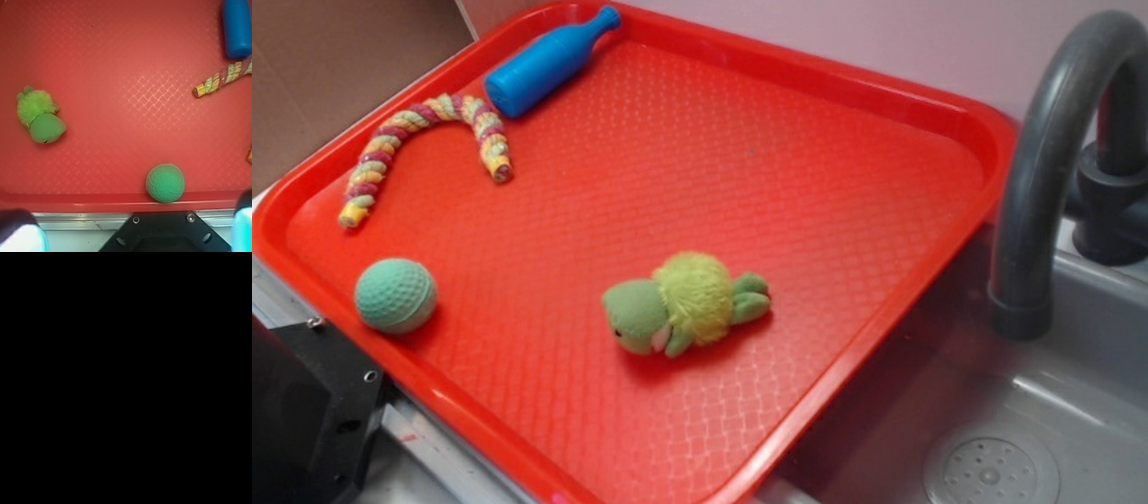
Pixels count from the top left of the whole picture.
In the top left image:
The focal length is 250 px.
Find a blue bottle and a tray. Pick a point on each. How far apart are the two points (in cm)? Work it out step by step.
Blue bottle: at (238, 16), depth ≈ 28.3 cm
Tray: at (140, 201), depth ≈ 27.0 cm
Gap in the image plane ≈ 23.9 cm
Depth gap = 28.3 − 27.0 = 1.3 cm
Distance = √(gap in the image plane² + depth gap²) = √(23.9² + 1.3²) = 23.9 cm
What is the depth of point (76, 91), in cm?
29.9
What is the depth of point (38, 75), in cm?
30.1
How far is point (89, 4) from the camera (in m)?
0.31
